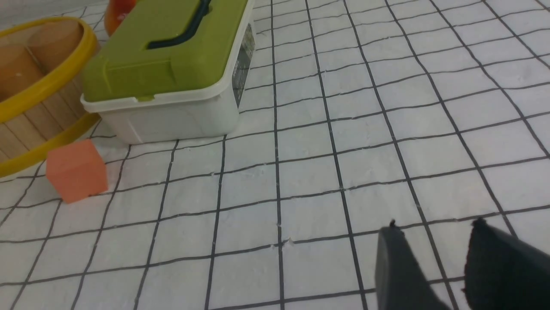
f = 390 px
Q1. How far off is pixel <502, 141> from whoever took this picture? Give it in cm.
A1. ~31.2 cm.

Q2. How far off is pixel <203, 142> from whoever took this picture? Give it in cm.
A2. ~38.2 cm.

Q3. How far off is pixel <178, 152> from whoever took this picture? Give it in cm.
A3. ~38.2 cm.

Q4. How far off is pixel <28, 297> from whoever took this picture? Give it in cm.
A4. ~30.0 cm.

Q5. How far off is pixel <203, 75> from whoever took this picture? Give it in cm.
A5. ~32.2 cm.

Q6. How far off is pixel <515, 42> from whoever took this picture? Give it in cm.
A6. ~39.9 cm.

